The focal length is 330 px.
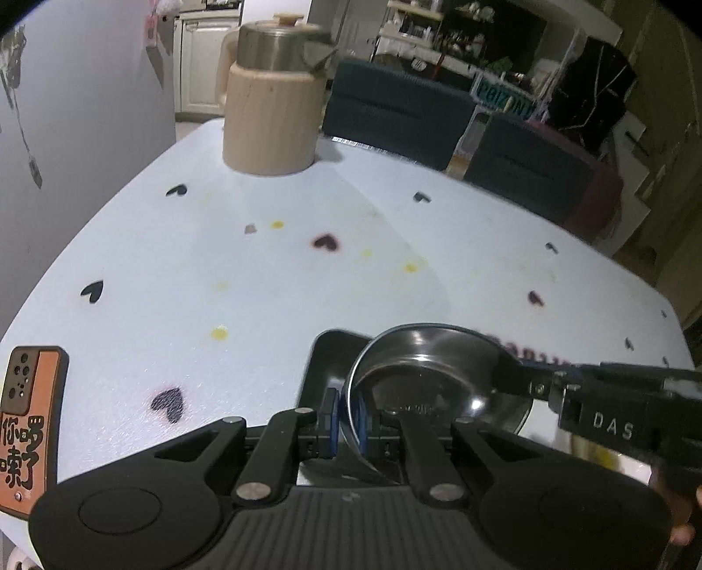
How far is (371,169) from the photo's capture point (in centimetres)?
48.7

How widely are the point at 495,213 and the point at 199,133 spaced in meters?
0.537

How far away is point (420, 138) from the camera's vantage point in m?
0.795

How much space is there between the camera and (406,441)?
84 mm

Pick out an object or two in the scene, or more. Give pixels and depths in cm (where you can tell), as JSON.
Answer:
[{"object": "steel lid", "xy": [272, 48], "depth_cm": 27.8}, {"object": "orange phone case", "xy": [26, 417]}, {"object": "black square plate", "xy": [325, 364]}]

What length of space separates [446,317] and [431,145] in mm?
680

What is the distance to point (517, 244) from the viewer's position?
0.467m

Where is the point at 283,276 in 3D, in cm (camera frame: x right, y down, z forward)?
(-6.8, -4.4, 32.5)

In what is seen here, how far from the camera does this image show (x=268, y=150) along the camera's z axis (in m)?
0.387

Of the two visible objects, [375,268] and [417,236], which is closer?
[375,268]

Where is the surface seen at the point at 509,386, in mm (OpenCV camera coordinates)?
(94, 39, 174)

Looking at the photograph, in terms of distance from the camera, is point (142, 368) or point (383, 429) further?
point (142, 368)

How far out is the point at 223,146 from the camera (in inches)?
15.99

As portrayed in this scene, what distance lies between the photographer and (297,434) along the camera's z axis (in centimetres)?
9.5

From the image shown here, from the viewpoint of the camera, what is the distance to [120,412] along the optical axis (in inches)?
8.29

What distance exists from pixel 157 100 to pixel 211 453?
1.143m

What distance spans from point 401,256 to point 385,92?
626mm

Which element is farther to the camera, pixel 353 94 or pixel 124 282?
pixel 353 94
